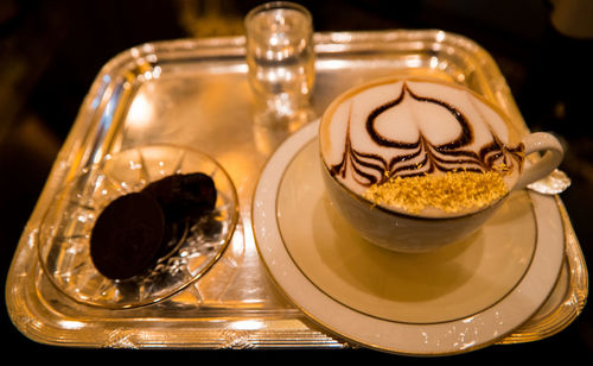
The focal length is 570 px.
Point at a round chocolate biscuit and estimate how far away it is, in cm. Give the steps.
Pixel: (127, 235)
Opposite edges: (106, 276), (150, 195)
Size in the image = √((150 - 106)² + (276 - 195)²) = 92 px
Physical size ≈ 4.7 cm
Depth = focal length · physical size / size in the image = 570 · 4.7 / 92 = 29.1 cm
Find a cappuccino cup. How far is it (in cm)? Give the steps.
Pixel: (423, 161)
Opposite edges: (321, 158), (559, 163)
Size in the image = √((559 - 321)² + (163 - 158)²) = 238 px
Physical size ≈ 10.6 cm
Depth = focal length · physical size / size in the image = 570 · 10.6 / 238 = 25.4 cm
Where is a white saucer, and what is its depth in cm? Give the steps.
Pixel: (402, 282)
Opposite edges: (255, 232), (547, 296)
Size in the image = √((547 - 255)² + (296 - 232)²) = 299 px
Physical size ≈ 14.0 cm
Depth = focal length · physical size / size in the image = 570 · 14.0 / 299 = 26.7 cm
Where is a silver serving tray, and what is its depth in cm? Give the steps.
Pixel: (243, 149)
Opposite edges: (16, 253), (514, 111)
Size in the image = √((514 - 16)² + (253 - 111)²) = 518 px
Physical size ≈ 33.5 cm
Depth = focal length · physical size / size in the image = 570 · 33.5 / 518 = 36.9 cm
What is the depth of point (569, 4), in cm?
37.4
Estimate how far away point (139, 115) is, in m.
0.386
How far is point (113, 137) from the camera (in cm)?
37.5
